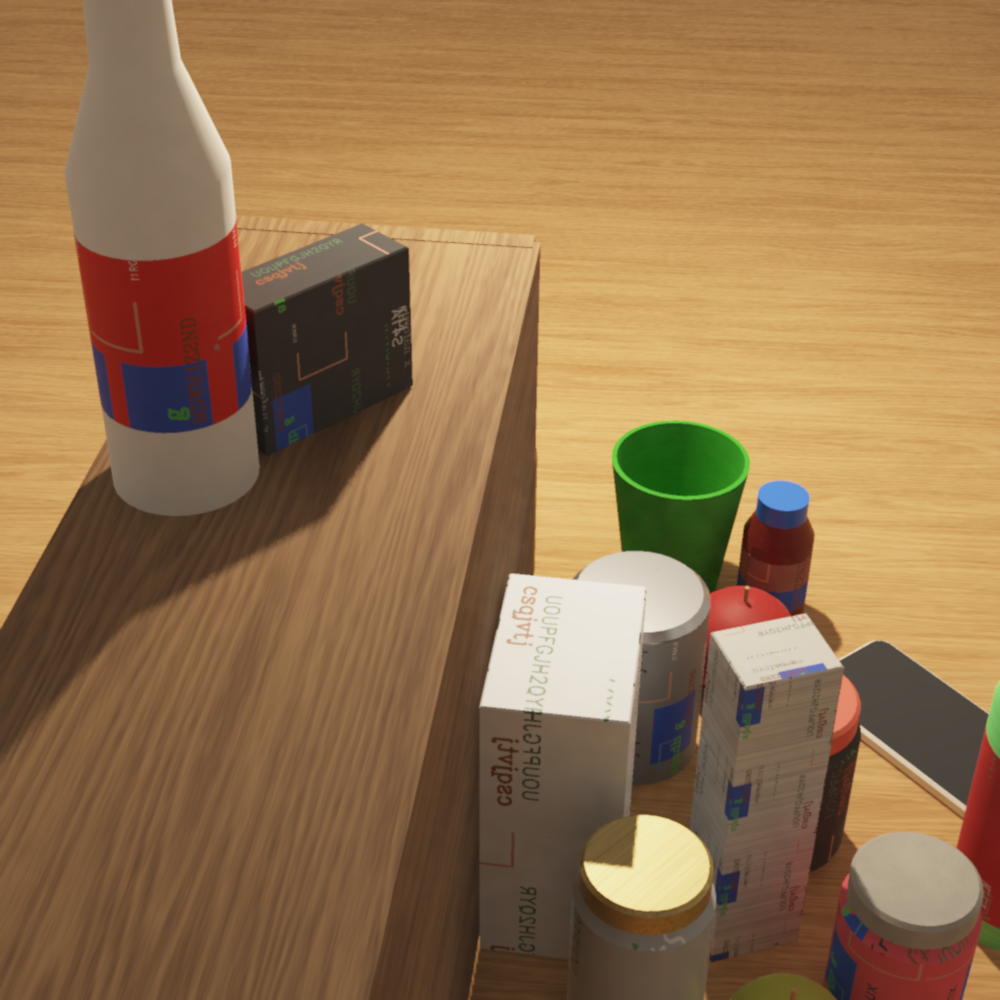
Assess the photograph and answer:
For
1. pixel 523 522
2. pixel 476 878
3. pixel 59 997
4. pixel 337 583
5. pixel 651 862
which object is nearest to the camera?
pixel 59 997

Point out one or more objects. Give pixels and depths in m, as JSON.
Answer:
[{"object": "bottle", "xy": [778, 545], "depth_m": 0.983}, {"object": "phone", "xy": [917, 721], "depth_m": 0.947}]

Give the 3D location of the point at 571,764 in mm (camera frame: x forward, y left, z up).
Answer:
(744, -31, -116)

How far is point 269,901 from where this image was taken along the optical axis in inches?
20.46

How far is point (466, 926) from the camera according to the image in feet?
2.511

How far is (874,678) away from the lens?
3.199 ft

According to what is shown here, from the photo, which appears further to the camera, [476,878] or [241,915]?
[476,878]

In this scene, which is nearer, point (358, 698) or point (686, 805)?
point (358, 698)

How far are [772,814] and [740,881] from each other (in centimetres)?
4.3

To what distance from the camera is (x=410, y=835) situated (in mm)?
552

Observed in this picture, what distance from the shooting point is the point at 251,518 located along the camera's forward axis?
677 mm

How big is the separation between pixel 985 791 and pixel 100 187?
0.484 m

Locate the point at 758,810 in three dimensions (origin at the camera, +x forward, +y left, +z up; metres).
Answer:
(0.764, -0.117, -0.140)

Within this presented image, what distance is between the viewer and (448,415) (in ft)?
2.423

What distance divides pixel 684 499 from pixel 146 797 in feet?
1.580

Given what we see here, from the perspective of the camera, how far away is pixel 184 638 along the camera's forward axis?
0.618m

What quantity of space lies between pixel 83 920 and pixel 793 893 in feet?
1.319

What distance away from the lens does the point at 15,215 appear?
4.772 feet
